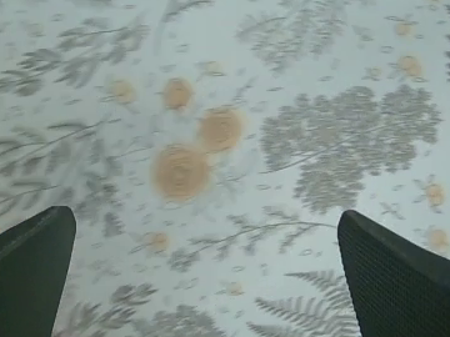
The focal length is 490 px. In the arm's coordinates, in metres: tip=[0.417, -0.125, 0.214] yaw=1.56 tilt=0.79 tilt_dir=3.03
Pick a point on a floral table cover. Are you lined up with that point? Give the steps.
Floral table cover: pixel (209, 53)
Where the gripper would land, going straight down: (178, 160)
Offset right in the picture: about 0.021 m
Offset up in the picture: about 0.074 m
Picture right, in the arm's axes = (cos(yaw), sin(yaw)) = (cos(1.56), sin(1.56)) = (0.011, 1.000)
Picture up, in the arm's axes = (-sin(yaw), cos(yaw)) = (-1.000, 0.011)
Move = offset right * picture right + offset up * picture up = 0.021 * (0.011, 1.000) + 0.074 * (-1.000, 0.011) = (-0.074, 0.022) m
Target = tip + move = (0.417, -0.125) + (-0.074, 0.022) = (0.343, -0.103) m
Distance to move = sqrt((-0.074)^2 + 0.022^2) = 0.077 m
Lined up (within 0.02 m)? 0.077 >= 0.02, so no
